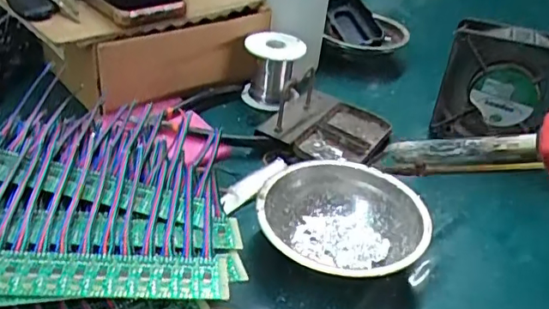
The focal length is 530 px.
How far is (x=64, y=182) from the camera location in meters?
0.352

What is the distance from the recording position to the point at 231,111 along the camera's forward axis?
58.6cm

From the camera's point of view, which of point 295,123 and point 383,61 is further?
point 383,61

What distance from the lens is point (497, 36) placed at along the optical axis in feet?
1.741

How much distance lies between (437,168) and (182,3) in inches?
12.97

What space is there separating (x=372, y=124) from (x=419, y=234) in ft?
0.698

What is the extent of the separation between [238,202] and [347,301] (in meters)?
0.130

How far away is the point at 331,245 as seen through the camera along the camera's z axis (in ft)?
1.379

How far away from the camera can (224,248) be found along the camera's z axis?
344mm

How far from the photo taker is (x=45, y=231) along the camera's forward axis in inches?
12.54

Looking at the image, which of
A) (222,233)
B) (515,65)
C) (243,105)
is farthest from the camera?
(243,105)

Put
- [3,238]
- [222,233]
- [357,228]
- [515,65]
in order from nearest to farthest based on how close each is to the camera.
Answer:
1. [3,238]
2. [222,233]
3. [357,228]
4. [515,65]

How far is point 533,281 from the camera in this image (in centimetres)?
41.7

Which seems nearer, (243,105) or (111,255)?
(111,255)

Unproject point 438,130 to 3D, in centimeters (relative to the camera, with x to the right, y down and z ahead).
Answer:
(17.6, -2.5, 57.2)

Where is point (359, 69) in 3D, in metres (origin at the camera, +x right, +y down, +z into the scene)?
(0.110, -0.109, 0.687)

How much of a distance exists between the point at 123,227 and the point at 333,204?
0.188 meters

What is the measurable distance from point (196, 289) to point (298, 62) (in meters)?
0.333

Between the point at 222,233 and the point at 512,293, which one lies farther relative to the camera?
the point at 512,293

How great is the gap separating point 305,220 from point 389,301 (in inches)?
3.82

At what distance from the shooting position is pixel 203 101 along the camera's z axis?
1.918ft

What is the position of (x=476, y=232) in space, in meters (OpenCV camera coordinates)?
(0.172, 0.066, 0.454)

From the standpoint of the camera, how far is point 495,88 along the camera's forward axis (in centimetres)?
52.5
